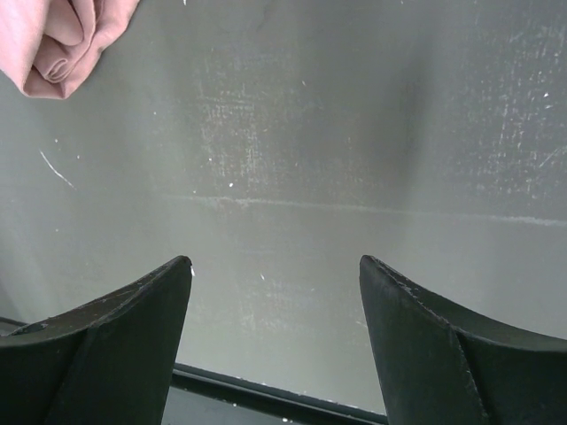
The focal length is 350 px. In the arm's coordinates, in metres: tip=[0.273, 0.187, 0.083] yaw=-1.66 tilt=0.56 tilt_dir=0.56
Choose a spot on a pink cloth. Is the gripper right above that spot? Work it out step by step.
Pink cloth: at (54, 40)
Going straight down, the gripper lands at: (318, 202)
Gap right in the image ≈ -0.151 m
Gap up in the image ≈ 0.088 m
Image right, in the arm's axes = (cos(yaw), sin(yaw)) = (cos(-1.66), sin(-1.66)) = (-0.089, -0.996)
Image up, in the arm's axes = (-sin(yaw), cos(yaw)) = (0.996, -0.089)
Move = gap right × image right + gap up × image up = -0.151 × (-0.089, -0.996) + 0.088 × (0.996, -0.089) = (0.101, 0.143) m
New position = tip + move = (0.273, 0.187) + (0.101, 0.143) = (0.374, 0.330) m
Length of the move = √(0.101² + 0.143²) = 0.175 m
Lined up (within 0.02 m)? 0.175 ≥ 0.02, so no
